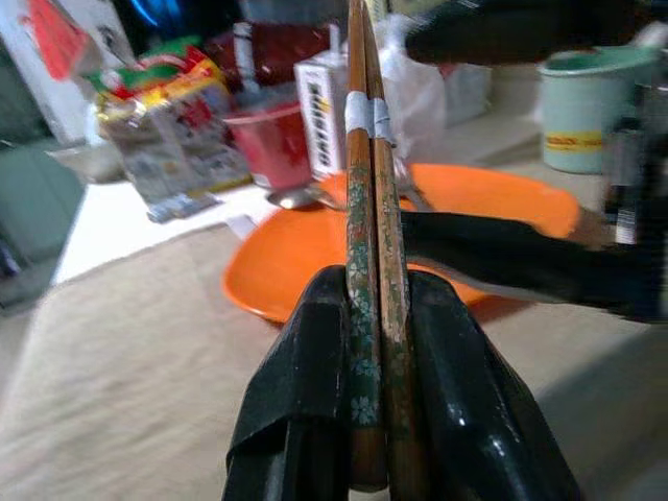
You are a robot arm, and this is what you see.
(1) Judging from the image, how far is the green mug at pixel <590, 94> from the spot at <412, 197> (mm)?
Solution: ~151 millimeters
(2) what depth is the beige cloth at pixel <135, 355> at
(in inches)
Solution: Somewhere near 10.2 inches.
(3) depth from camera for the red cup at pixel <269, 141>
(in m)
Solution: That's 0.450 meters.
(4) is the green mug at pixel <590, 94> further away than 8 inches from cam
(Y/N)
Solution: Y
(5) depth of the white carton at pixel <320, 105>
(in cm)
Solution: Close to 40.7 centimeters.
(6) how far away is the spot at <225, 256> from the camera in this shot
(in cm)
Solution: Roughly 35.4 centimeters.
